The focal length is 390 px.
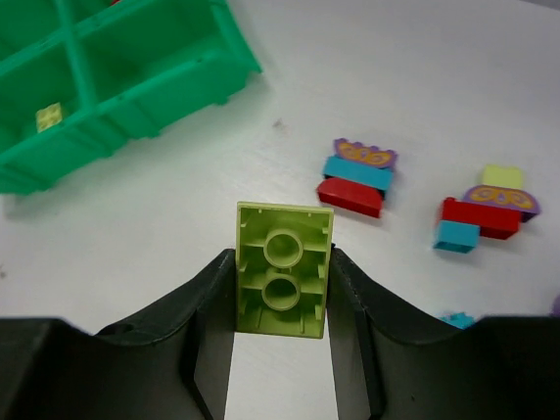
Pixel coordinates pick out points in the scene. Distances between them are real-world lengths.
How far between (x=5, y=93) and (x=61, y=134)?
127mm

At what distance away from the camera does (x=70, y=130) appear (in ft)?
1.253

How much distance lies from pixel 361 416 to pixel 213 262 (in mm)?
67

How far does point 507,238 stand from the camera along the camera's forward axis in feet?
1.119

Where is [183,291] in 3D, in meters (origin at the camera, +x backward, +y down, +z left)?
(-0.100, 0.021, 0.025)

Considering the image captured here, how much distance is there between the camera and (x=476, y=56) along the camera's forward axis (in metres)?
0.412

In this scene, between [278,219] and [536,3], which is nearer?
[278,219]

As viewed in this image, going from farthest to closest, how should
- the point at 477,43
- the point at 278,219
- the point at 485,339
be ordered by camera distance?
the point at 477,43
the point at 278,219
the point at 485,339

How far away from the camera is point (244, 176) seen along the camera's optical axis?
417 millimetres

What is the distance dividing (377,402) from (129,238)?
0.395 metres

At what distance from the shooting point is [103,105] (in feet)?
1.249

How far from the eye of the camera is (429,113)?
40.1cm

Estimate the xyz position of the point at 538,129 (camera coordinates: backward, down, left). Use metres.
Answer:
(-0.375, -0.079, -0.256)

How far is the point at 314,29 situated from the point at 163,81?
20.0 cm

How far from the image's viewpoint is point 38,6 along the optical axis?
0.485m

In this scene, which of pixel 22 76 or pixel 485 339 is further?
pixel 22 76

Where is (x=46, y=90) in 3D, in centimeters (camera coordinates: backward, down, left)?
(-45.8, -14.4, 28.2)

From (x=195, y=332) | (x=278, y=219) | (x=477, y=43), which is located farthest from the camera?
(x=477, y=43)

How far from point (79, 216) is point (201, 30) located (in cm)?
26.7

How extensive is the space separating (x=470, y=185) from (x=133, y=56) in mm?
410

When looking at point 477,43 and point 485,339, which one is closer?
point 485,339

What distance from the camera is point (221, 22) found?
17.09 inches

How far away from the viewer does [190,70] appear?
0.382 m
